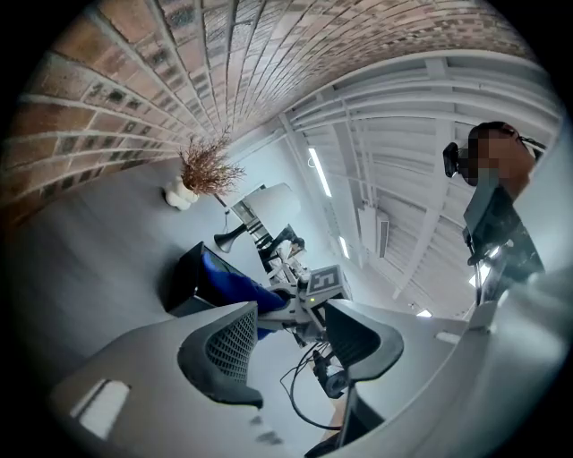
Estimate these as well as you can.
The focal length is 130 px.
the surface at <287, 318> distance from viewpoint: 20.2cm
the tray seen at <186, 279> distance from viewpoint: 20.5cm
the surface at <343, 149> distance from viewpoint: 211.6cm
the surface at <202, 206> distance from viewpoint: 58.4cm
